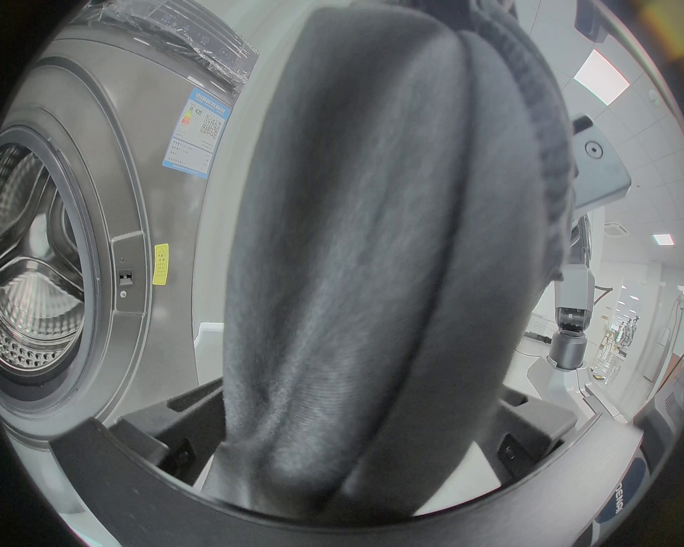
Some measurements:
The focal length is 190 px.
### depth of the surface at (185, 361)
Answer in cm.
23.6cm

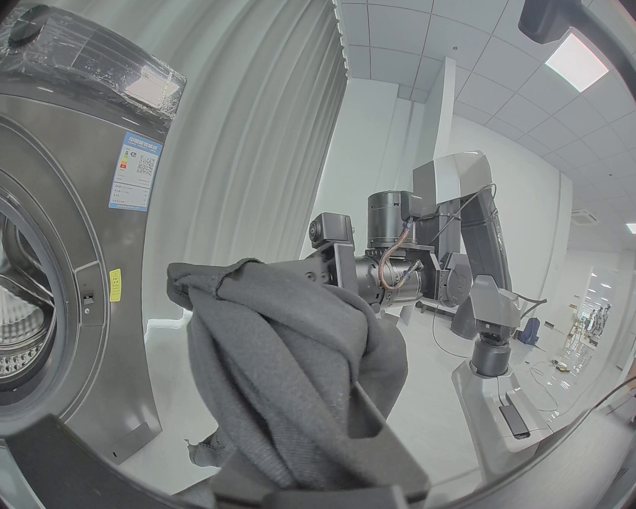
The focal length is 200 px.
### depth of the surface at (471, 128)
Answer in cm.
214.0cm

